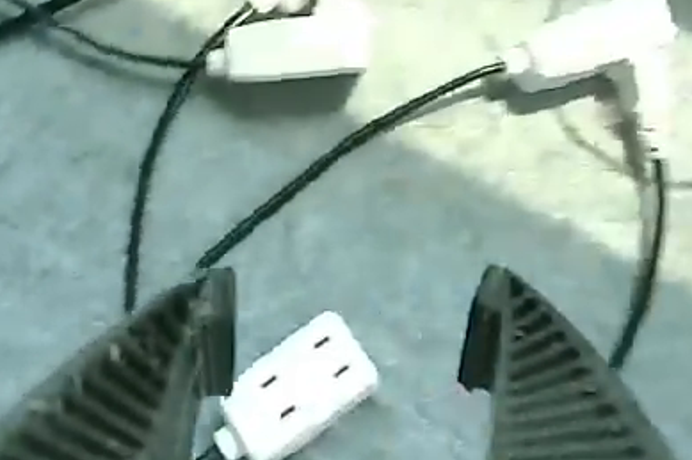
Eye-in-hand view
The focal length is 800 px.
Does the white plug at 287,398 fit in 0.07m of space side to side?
yep
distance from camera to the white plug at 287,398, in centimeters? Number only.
26.2
